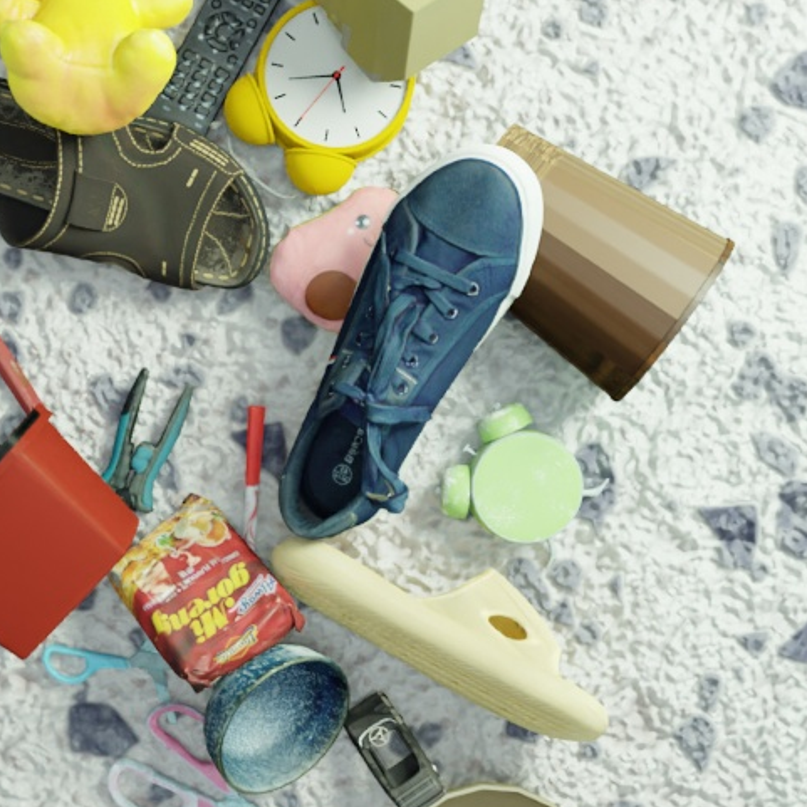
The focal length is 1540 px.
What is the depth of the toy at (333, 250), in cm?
108.5
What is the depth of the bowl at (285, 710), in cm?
109.9
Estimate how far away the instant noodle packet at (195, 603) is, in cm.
107.9
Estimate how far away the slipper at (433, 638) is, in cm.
108.8
